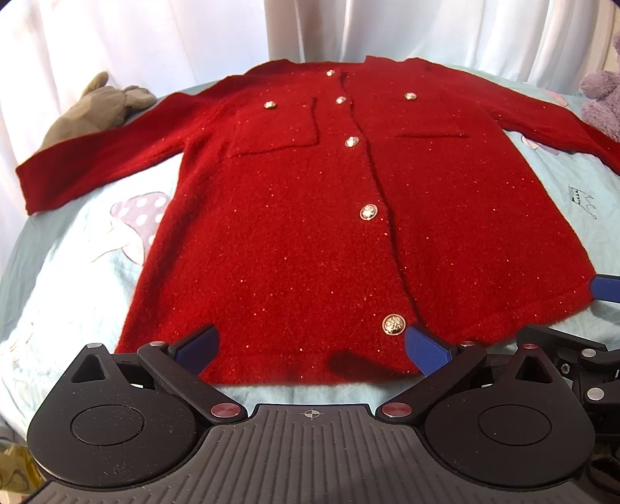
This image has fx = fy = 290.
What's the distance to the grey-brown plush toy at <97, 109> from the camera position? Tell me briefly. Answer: It's roughly 42.8 cm from the lens.
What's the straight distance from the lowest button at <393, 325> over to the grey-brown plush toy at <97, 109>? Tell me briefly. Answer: 65.4 cm
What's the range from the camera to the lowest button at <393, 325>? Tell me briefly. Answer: The depth is 21.1 cm.
